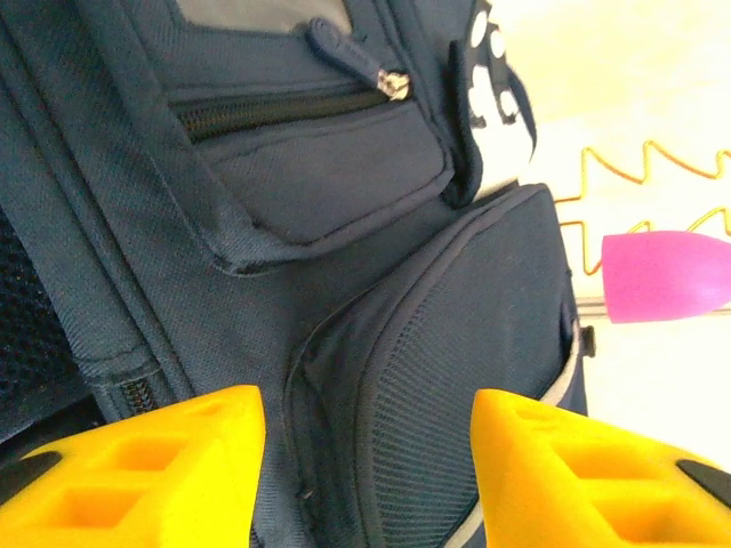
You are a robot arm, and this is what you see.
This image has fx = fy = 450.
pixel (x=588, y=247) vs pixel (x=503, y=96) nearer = pixel (x=503, y=96)
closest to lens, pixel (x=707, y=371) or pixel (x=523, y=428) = pixel (x=523, y=428)
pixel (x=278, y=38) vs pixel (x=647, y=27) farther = pixel (x=647, y=27)
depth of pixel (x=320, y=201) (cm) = 13.4
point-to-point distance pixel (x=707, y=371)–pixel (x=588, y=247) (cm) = 46.1
